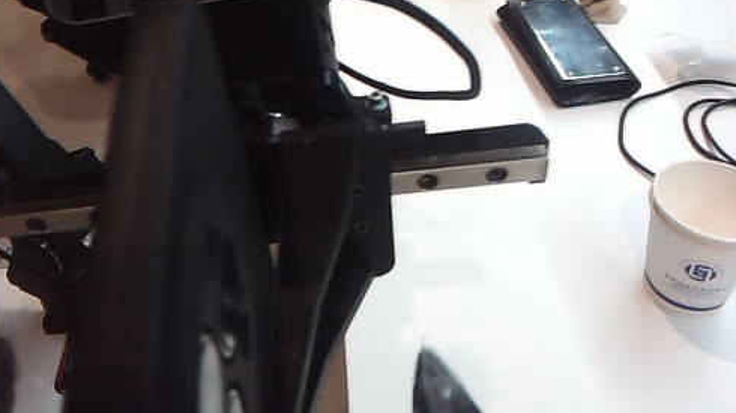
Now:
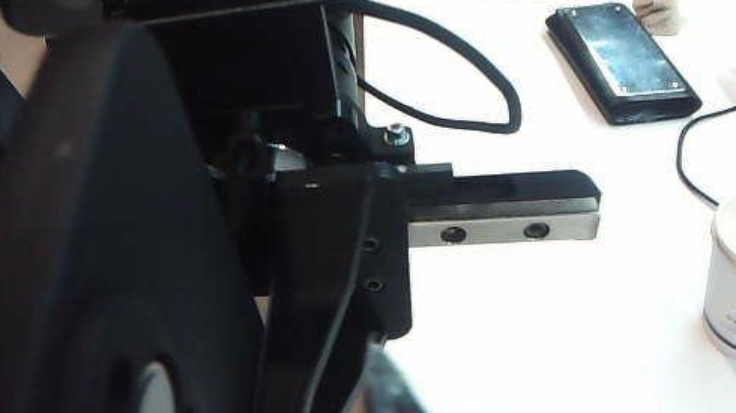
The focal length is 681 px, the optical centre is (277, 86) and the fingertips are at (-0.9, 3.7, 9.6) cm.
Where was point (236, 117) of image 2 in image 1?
[241, 90]
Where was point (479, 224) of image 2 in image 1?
[449, 171]
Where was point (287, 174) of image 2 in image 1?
[288, 133]
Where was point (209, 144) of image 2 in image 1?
[232, 102]
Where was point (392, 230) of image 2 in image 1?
[377, 179]
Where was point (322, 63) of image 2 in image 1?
[310, 41]
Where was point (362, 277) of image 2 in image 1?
[353, 219]
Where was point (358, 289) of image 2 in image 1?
[350, 228]
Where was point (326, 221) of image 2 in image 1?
[322, 171]
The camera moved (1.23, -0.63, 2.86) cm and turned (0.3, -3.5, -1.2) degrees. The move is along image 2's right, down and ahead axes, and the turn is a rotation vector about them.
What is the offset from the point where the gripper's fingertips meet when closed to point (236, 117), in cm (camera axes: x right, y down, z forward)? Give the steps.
Same point in image 1: (241, 90)
Lens distortion: small
Corrected for the turn = (241, 90) rotated by (-0.3, 3.5, 1.2) degrees = (283, 93)
Parallax in x = 283 - 236 = 47 px
Pixels from centre = 283 - 277 = 6 px
Depth = (focal length * move right - pixels from centre * move ahead) / parallax = (681 * 1.23 - 6 * 2.86) / 47 = (837.63 - 17.16) / 47 = 820.47 / 47 = 17.5 cm
Right of the camera = (x - centre x) * depth / focal length = (236 - 277) * 17.5 / 681 = -1.1 cm
Down from the camera = (y - centre y) * depth / focal length = (117 - 86) * 17.5 / 681 = 0.8 cm
Offset = (right, down, depth) - fingertips = (-1.1, 0.8, 17.5) - (-0.9, 3.7, 9.6) = (-0.2, -2.9, 7.9) cm
Would closing now pinch that exact spot? no
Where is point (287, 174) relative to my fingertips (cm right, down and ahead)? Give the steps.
Same point in image 1: (288, 133)
Lens distortion: small
Corrected for the turn = (288, 133) rotated by (-0.3, 3.5, 1.2) degrees = (329, 137)
Parallax in x = 329 - 287 = 42 px
Pixels from centre = 329 - 277 = 52 px
Depth = (focal length * move right - pixels from centre * move ahead) / parallax = (681 * 1.23 - 52 * 2.86) / 42 = (837.63 - 148.72) / 42 = 688.91 / 42 = 16.4 cm
Right of the camera = (x - centre x) * depth / focal length = (287 - 277) * 16.4 / 681 = 0.2 cm
Down from the camera = (y - centre y) * depth / focal length = (174 - 86) * 16.4 / 681 = 2.1 cm
Offset = (right, down, depth) - fingertips = (0.2, 2.1, 16.4) - (-0.9, 3.7, 9.6) = (1.1, -1.6, 6.8) cm
Would closing now pinch that exact spot? no
